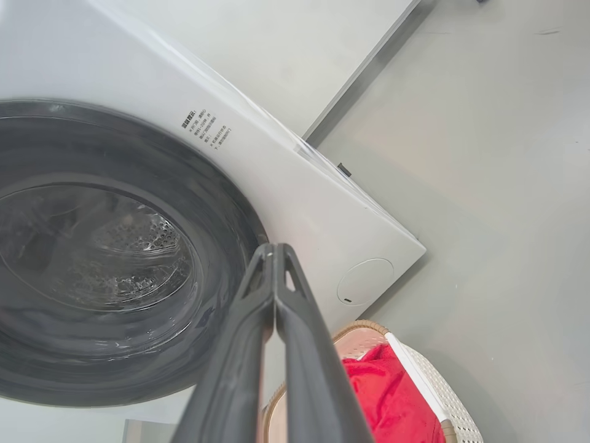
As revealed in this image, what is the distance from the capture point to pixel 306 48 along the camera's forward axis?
88.1cm

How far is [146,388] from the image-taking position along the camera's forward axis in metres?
0.48

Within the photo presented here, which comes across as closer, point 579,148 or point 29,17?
point 29,17

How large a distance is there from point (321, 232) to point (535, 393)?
1.078 ft

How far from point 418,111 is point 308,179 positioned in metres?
0.54

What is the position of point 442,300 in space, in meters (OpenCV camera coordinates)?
(0.242, 0.130, 0.492)

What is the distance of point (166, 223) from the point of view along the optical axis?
41.8 cm

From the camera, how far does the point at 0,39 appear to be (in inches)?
9.90

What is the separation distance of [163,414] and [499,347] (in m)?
0.59

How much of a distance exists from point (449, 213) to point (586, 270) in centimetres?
22.3

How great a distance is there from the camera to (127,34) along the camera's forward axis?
278 millimetres

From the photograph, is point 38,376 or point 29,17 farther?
point 38,376

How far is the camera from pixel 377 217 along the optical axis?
463 millimetres

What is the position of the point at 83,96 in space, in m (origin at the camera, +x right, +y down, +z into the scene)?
(-0.202, -0.119, 0.289)

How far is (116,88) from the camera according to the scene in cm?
29.4

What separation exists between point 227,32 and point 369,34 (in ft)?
1.29

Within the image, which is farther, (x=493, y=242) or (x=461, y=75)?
(x=461, y=75)

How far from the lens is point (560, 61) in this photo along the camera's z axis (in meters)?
0.55

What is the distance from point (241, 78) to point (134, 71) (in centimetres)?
65.2

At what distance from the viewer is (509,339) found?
0.39 meters

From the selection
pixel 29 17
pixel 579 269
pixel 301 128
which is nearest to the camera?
pixel 29 17

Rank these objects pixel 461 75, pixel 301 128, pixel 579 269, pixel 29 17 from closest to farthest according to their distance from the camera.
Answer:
pixel 29 17 → pixel 579 269 → pixel 461 75 → pixel 301 128

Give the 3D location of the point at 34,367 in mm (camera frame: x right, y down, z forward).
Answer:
(-397, 221, 423)
